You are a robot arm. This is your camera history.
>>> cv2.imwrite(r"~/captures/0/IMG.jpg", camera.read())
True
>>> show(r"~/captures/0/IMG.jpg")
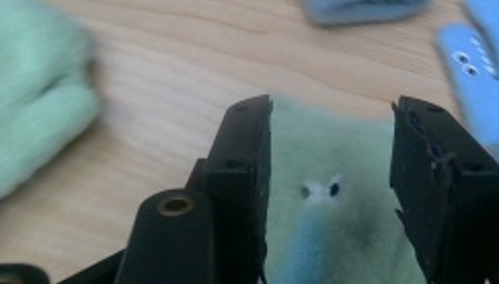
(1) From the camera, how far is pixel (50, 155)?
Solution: Approximately 0.165 m.
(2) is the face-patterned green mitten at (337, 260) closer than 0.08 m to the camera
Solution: No.
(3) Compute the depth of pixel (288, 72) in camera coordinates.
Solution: It's roughly 0.191 m from the lens.
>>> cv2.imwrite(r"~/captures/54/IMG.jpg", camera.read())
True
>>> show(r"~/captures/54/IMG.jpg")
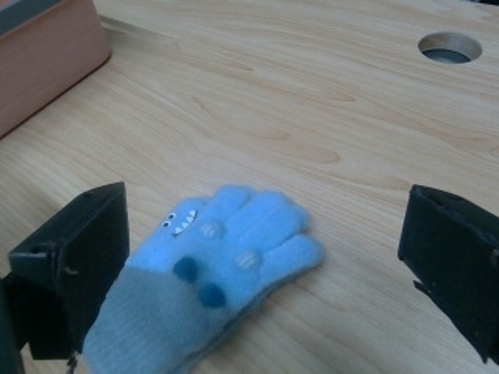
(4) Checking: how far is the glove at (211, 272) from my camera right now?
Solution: 0.182 m or so.
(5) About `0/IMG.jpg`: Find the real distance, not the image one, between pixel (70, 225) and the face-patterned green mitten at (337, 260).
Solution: Estimated: 0.103 m.
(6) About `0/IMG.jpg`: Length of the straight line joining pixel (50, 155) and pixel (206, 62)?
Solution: Straight line: 0.072 m.
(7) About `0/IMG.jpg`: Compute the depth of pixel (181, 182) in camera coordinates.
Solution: Looks like 0.172 m.
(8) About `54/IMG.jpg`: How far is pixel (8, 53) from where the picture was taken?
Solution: Estimated at 0.263 m.
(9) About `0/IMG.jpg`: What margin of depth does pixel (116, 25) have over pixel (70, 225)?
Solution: That's about 0.041 m.
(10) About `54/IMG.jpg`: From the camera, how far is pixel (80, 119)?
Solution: 0.298 m, roughly.
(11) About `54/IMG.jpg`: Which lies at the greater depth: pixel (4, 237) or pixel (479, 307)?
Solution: The farther one is pixel (4, 237).
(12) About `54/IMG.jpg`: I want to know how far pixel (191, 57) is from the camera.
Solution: Approximately 0.340 m.
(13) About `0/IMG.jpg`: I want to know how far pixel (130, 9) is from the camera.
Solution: Its depth is about 0.212 m.
